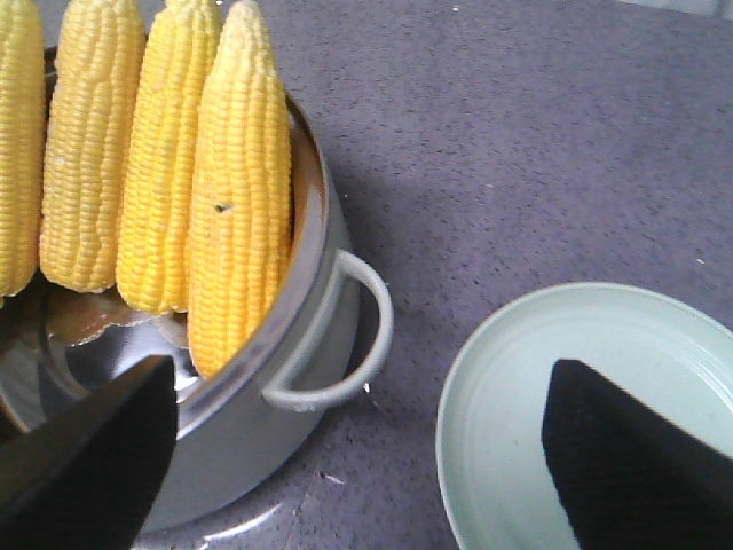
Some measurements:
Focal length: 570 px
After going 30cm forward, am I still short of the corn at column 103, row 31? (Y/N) N
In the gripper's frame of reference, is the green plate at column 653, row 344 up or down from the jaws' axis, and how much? It's 9.8cm down.
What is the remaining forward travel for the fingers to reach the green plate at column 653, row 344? That'd be 19.3cm.
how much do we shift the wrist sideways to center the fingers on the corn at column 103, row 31 That's 12.5cm to the left.
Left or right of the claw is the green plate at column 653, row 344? From what I can see, right.
